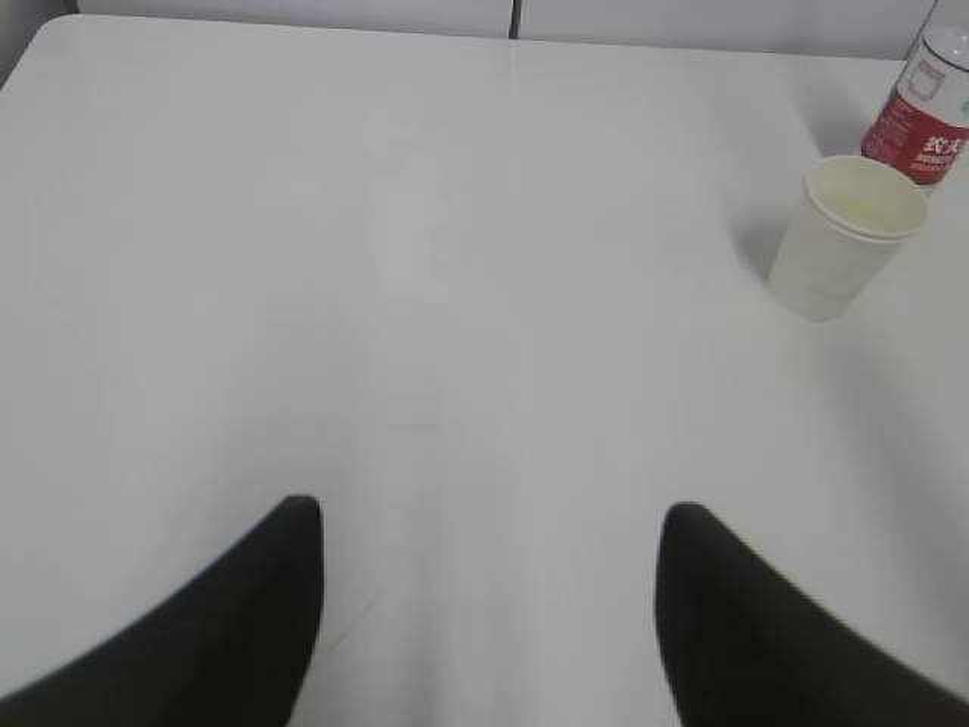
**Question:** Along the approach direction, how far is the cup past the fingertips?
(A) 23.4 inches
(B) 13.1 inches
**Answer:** B

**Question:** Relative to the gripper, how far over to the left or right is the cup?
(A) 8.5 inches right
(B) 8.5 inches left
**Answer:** A

